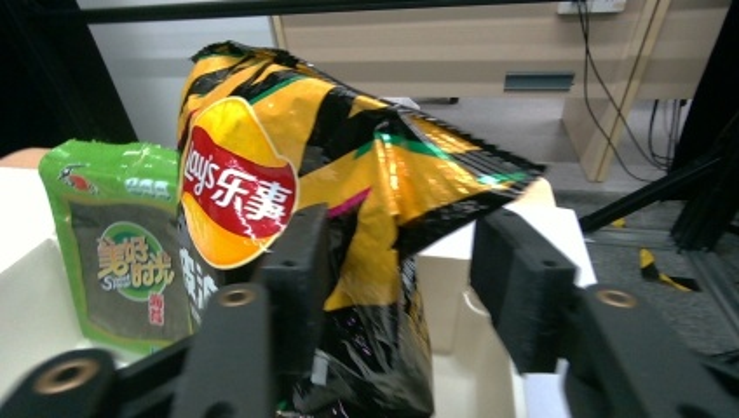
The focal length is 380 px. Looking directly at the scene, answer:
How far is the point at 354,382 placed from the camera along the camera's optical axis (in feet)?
0.42

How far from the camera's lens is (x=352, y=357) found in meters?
0.12

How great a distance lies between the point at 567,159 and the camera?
151.1 centimetres

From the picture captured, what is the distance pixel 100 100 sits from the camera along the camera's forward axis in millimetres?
1325

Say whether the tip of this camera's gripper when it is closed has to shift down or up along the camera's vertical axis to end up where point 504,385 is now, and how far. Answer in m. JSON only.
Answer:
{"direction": "down", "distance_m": 0.069}

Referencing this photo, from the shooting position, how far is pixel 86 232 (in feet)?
0.75

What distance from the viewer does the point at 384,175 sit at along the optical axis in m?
0.09

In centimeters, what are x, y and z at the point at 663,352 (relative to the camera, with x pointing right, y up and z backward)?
(4.1, -2.0, -5.2)

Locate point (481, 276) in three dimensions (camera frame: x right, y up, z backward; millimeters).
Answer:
(27, -16, -92)

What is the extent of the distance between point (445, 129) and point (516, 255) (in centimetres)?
3.3

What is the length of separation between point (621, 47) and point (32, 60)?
1.83 metres

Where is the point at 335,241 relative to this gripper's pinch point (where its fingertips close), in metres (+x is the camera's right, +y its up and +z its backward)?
(-0.017, -0.002, 0.015)

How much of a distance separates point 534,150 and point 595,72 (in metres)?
0.43

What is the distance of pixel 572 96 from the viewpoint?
4.117ft

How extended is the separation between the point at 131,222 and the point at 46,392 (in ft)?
0.64

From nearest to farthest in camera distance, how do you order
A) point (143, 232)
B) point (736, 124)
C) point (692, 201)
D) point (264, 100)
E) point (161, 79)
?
point (264, 100) < point (143, 232) < point (736, 124) < point (692, 201) < point (161, 79)

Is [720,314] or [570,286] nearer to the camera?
[570,286]

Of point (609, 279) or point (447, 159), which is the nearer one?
point (447, 159)

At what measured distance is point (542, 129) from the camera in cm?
171.3

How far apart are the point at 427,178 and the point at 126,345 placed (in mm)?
254

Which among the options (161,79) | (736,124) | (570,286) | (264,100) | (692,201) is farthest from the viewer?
(161,79)

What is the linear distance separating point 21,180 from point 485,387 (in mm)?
598

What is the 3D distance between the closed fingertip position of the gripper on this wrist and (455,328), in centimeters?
14.0

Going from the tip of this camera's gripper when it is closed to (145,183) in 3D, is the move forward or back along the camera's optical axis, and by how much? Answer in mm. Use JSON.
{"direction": "forward", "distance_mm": 90}

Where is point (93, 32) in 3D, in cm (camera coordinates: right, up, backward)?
(-99.8, 64.0, -136.0)

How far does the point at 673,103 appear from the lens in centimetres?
122.9

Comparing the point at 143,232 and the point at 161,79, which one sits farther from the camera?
the point at 161,79
